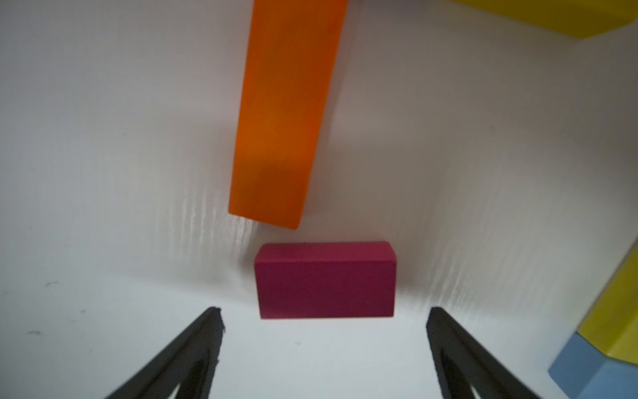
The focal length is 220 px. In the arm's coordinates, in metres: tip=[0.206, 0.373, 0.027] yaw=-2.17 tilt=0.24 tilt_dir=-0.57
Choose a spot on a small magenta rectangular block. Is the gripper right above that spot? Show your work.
Small magenta rectangular block: pixel (324, 279)
Where the gripper would land: (322, 316)
Error right in the picture ≈ 0.001 m
Error up in the picture ≈ 0.016 m
Picture right, in the arm's axes = (cos(yaw), sin(yaw)) = (cos(-2.17), sin(-2.17)) = (-0.564, -0.826)
Picture up, in the arm's axes = (-sin(yaw), cos(yaw)) = (0.826, -0.564)
Move = error right · picture right + error up · picture up = 0.001 · (-0.564, -0.826) + 0.016 · (0.826, -0.564) = (0.013, -0.010) m
Goal = tip + move = (0.206, 0.373) + (0.013, -0.010) = (0.219, 0.363) m
Length of the move = √(0.013² + (-0.010)²) = 0.016 m
Lined up (within 0.02 m)? 0.016 < 0.02, so yes
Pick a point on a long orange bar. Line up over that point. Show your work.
Long orange bar: pixel (282, 114)
Where the gripper would land: (322, 316)
Error right in the picture ≈ -0.014 m
Error up in the picture ≈ 0.080 m
Picture right, in the arm's axes = (cos(yaw), sin(yaw)) = (cos(-2.17), sin(-2.17)) = (-0.564, -0.826)
Picture up, in the arm's axes = (-sin(yaw), cos(yaw)) = (0.826, -0.564)
Move = error right · picture right + error up · picture up = -0.014 · (-0.564, -0.826) + 0.080 · (0.826, -0.564) = (0.074, -0.034) m
Goal = tip + move = (0.206, 0.373) + (0.074, -0.034) = (0.280, 0.339) m
Length of the move = √(0.074² + (-0.034)²) = 0.081 m
Lined up before the move (within 0.02 m)? 0.081 ≥ 0.02, so no
